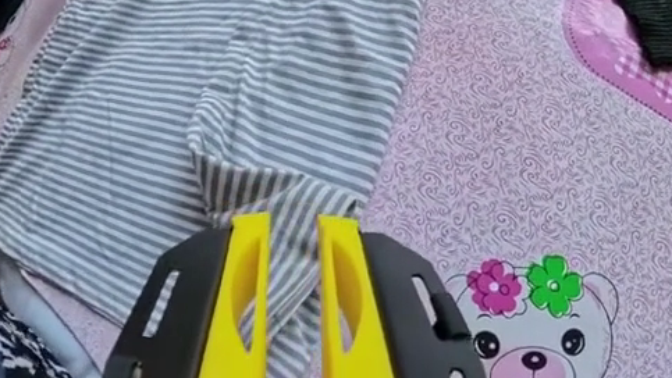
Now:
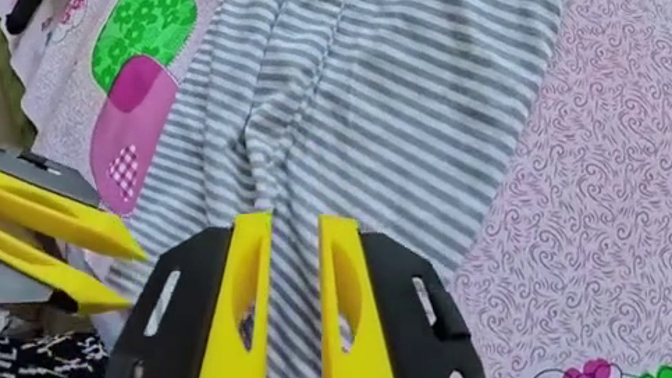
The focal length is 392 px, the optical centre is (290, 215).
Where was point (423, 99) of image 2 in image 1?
[321, 91]
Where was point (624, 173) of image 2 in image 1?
[480, 124]
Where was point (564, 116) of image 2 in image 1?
[429, 91]
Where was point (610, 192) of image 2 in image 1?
[471, 138]
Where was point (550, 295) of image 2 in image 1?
[440, 218]
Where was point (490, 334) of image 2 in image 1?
hidden
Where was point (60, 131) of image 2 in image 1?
out of view
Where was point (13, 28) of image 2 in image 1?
out of view
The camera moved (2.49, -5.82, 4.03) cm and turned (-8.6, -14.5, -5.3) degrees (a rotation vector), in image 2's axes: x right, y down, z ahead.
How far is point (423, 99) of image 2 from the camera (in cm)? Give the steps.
In image 1: (321, 91)
Lens distortion: too large to triangulate
Depth ≈ 19.9 cm
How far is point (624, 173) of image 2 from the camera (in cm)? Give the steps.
In image 1: (480, 124)
Lens distortion: too large to triangulate
Depth ≈ 14.7 cm
